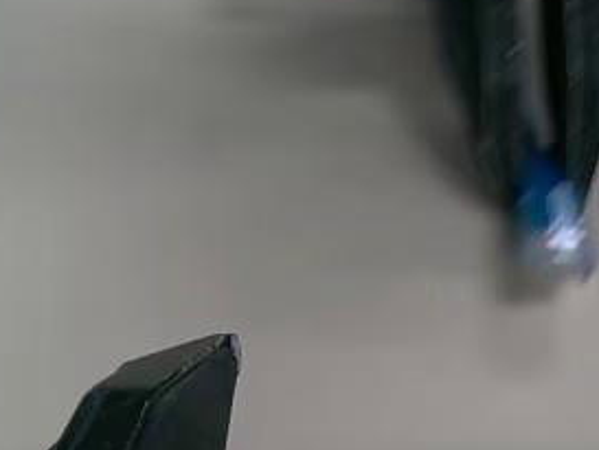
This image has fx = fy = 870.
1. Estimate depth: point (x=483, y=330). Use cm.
16.0 cm from the camera.
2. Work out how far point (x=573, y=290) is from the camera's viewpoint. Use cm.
Approximately 16.3 cm.
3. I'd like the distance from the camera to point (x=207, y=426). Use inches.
About 3.6 in.
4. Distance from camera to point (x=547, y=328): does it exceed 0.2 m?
No
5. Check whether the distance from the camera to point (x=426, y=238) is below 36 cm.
Yes
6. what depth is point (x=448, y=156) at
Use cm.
Depth: 19.0 cm.
